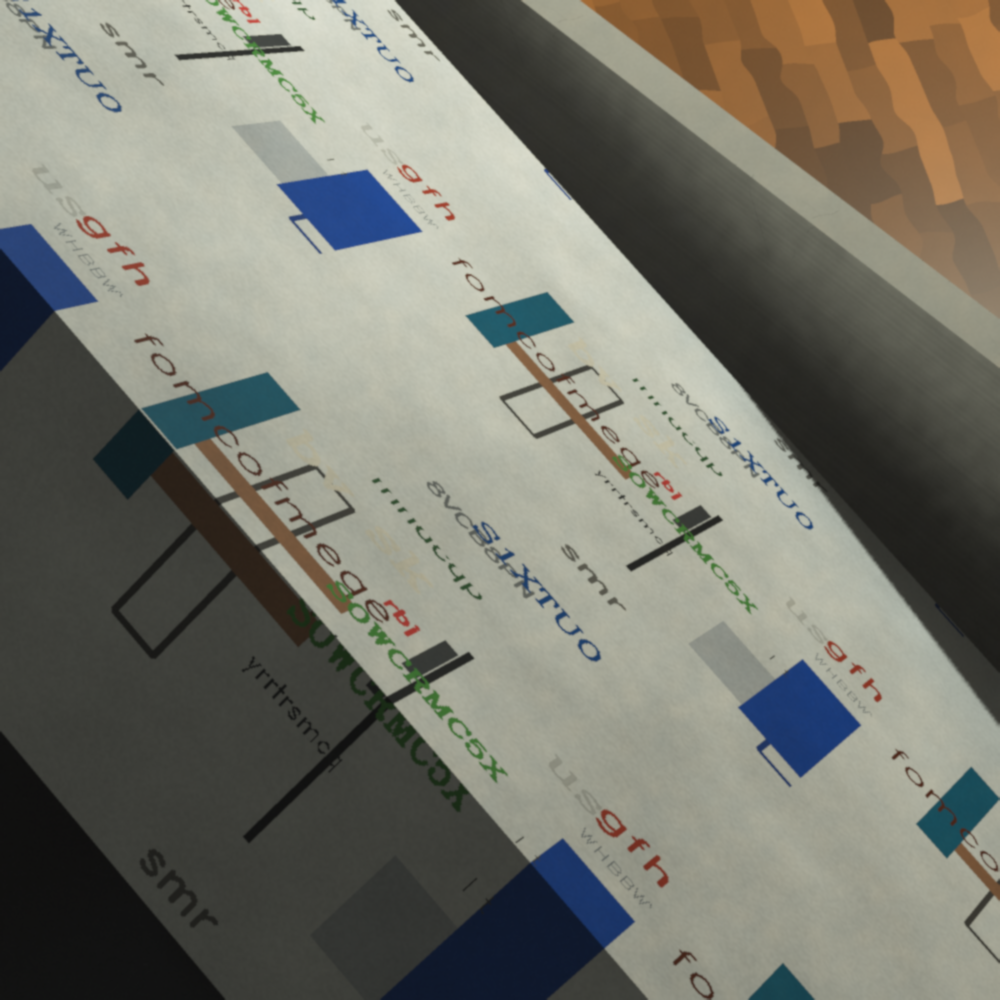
[INFO] depth offset the surface at (210,986) relative to the surface at (817,809): 3.5 inches
[INFO] camera-to-surface at (867,634) distance: 22.5 inches
[INFO] larger camera distance the surface at (751,984) or the surface at (743,179): The surface at (743,179)
[INFO] the surface at (446,500) range from camera: 19.0 inches
[INFO] depth to the surface at (410,764): 16.7 inches
[INFO] the surface at (410,764)–the surface at (867,634) distance: 6.6 inches
[INFO] estimated 3D distance, the surface at (817,809) to the surface at (743,179): 6.6 inches
